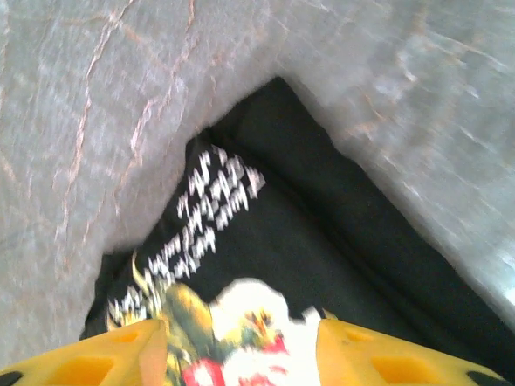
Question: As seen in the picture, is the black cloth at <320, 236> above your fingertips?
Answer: Yes.

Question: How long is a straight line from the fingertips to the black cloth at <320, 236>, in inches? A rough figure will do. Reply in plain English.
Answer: About 2 inches from the black cloth at <320, 236>.

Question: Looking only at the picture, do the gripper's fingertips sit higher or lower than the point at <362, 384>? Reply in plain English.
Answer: The gripper's fingertips are higher in the picture.

